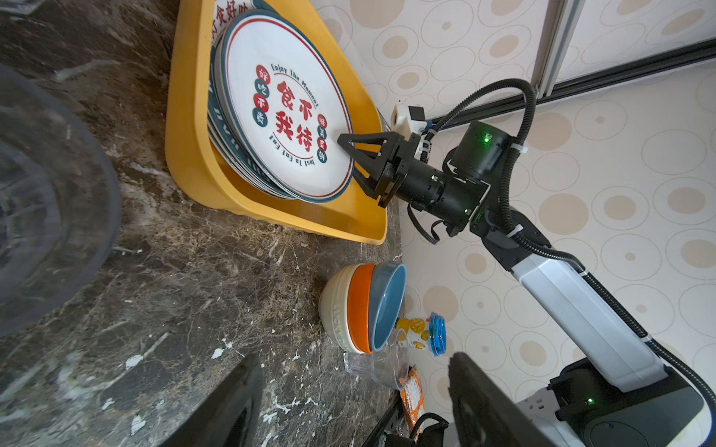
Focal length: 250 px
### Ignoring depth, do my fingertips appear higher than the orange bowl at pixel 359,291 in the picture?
No.

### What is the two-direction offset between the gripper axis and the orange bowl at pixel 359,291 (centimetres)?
Right: 0.9cm, then down: 12.4cm.

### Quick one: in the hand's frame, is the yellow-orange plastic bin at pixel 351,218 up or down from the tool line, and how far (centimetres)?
Down: 11.6cm.

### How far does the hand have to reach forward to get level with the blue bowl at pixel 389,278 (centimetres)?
18.9cm.

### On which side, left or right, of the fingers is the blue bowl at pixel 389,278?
Right.

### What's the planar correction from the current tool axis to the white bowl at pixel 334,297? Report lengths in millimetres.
Left: 23mm, then down: 138mm.

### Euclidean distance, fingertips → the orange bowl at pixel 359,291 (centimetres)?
22.2cm.

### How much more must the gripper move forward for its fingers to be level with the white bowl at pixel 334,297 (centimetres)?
19.0cm.

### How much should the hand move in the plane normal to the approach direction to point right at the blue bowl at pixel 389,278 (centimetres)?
Right: 4.6cm, then down: 10.9cm.

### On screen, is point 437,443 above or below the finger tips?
Below.

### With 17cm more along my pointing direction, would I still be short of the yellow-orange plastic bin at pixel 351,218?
Yes.

